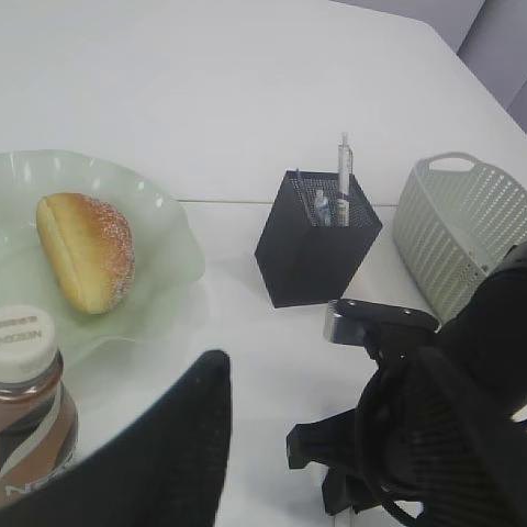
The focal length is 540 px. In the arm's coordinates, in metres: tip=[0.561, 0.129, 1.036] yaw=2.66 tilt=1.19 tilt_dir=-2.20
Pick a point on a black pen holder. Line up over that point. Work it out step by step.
Black pen holder: at (316, 247)
Where the gripper would land: below the picture
Gap right in the picture ~ 0.073 m
Gap up in the picture ~ 0.257 m
Picture right, in the arm's axes = (cos(yaw), sin(yaw)) = (cos(2.66), sin(2.66)) = (-0.886, 0.463)
Picture up, in the arm's axes = (-sin(yaw), cos(yaw)) = (-0.463, -0.886)
Move = gap right * picture right + gap up * picture up = 0.073 * (-0.886, 0.463) + 0.257 * (-0.463, -0.886) = (-0.184, -0.194) m
Goal = tip + move = (0.561, 0.129) + (-0.184, -0.194) = (0.377, -0.065) m
Distance to move = sqrt((-0.184)**2 + (-0.194)**2) = 0.267 m
Lined up before moving (within 0.02 m)? 0.267 >= 0.02, so no
